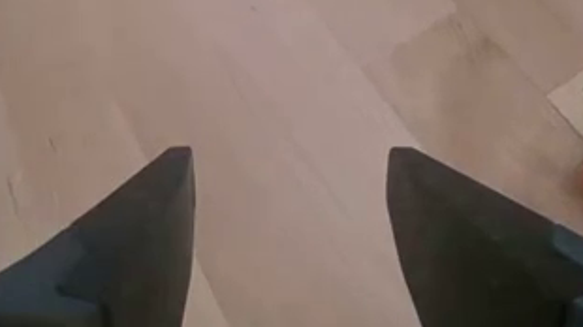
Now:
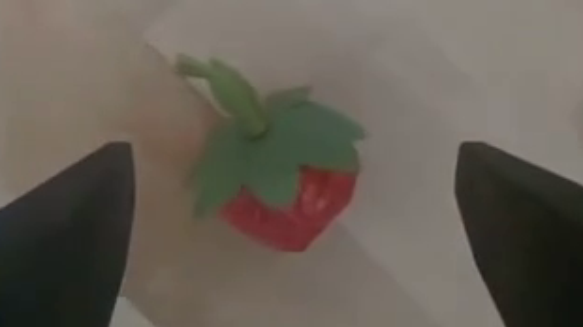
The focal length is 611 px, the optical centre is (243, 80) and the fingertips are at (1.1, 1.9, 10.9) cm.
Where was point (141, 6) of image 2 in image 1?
[548, 80]
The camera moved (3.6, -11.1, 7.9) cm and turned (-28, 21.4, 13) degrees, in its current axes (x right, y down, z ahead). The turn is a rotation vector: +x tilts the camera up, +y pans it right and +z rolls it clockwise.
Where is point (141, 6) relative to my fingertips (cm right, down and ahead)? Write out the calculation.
Match in image 1: (548, 80)
Lens distortion: small
With the camera's turn undone = (548, 80) rotated by (28, -21.4, -13) degrees = (276, -277)
Shift in y = -277 − 6 = -283 px
Pixels from centre = -277 − 80 = -357 px
Depth = (focal length × move down − pixels from centre × move ahead) / shift = (611 × (-11.1) − (-357) × 7.9) / (-283) = (-6782.1 − (-2820.3)) / (-283) = -3961.8 / (-283) = 14.0 cm
Right of the camera = (x − centre x) × depth / focal length = (141 − 243) × 14.0 / 611 = -2.3 cm
Down from the camera = (y − centre y) × depth / focal length = (6 − 80) × 14.0 / 611 = -1.7 cm
Offset = (right, down, depth) − fingertips = (-2.3, -1.7, 14.0) − (1.1, 1.9, 10.9) = (-3.4, -3.6, 3.1) cm
Is that point where the fingertips would close? no
